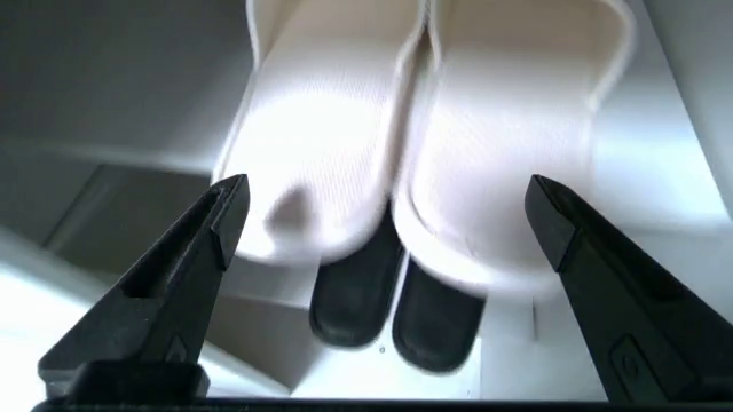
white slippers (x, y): (435, 126)
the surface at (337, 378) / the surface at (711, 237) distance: 53 cm.
